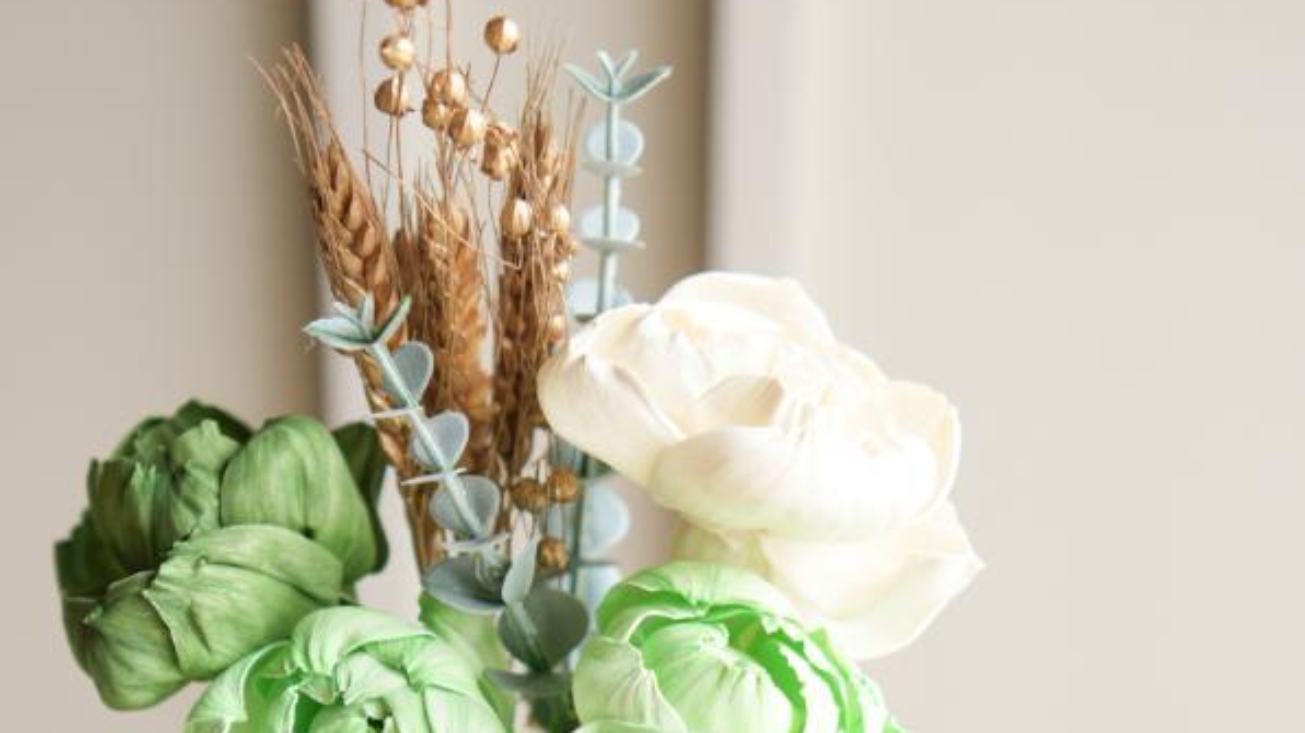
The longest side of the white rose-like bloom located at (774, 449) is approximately 4.3 inches.
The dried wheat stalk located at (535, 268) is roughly 0.6 inches across.
